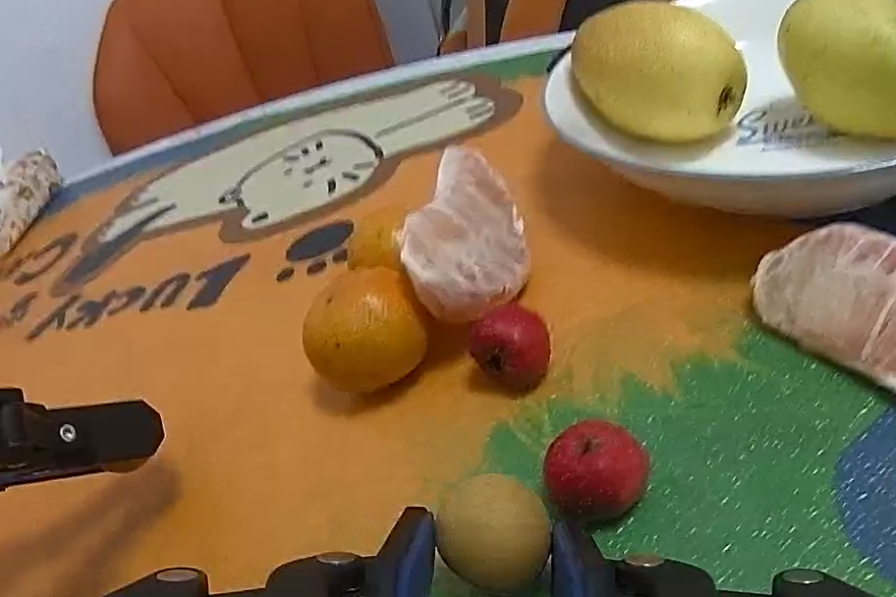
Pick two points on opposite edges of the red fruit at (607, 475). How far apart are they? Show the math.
Actual size ~ 2.7 cm
Edge pixels: (545, 455), (645, 488)
Size in the image = sqrt((645 - 545)**2 + (488 - 455)**2) = 105 px
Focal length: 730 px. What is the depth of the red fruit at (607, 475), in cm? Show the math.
Depth = focal length * actual size / size in the image = 730 * 2.7 / 105 = 18.8 cm
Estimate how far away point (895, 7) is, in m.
0.23
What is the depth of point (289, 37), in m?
1.04
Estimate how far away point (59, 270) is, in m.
0.48
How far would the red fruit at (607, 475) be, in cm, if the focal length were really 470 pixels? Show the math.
Depth = focal length * actual size / size in the image = 470 * 2.7 / 105 = 12.1 cm
